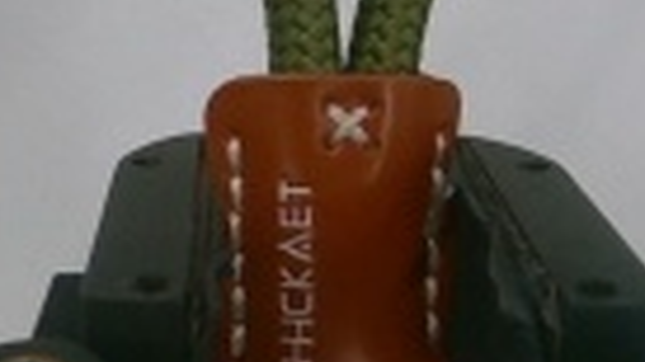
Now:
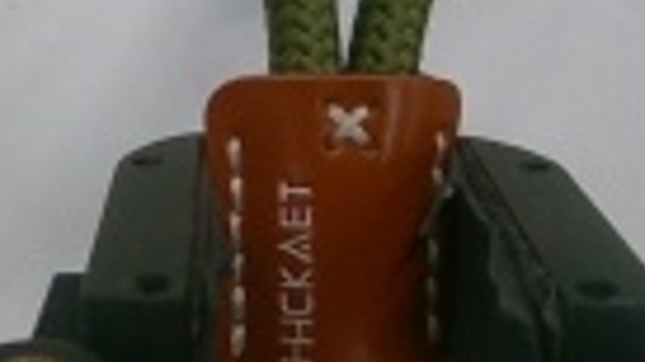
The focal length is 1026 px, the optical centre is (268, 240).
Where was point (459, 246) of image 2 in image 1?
on the gripper
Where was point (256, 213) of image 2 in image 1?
moved
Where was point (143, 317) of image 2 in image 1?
on the gripper
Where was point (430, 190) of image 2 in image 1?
on the gripper
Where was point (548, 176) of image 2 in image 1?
on the gripper
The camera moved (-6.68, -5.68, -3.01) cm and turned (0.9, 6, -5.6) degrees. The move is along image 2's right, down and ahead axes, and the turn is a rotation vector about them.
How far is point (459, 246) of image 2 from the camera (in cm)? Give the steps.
Match in image 1: it moves with the camera, so can't triangulate
Depth ≈ 10.1 cm
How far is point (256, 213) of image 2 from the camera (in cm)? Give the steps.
Match in image 1: it moved, so can't triangulate
Depth ≈ 10.3 cm
